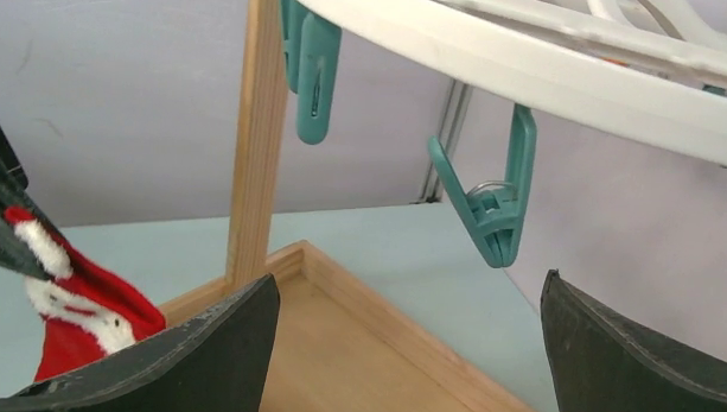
more remote of the teal clip near (x=493, y=201) and pixel (x=113, y=31)	pixel (x=113, y=31)
pixel (x=102, y=236) depth estimate (inches)	29.0
depth of pixel (x=648, y=360) (inches)	3.2
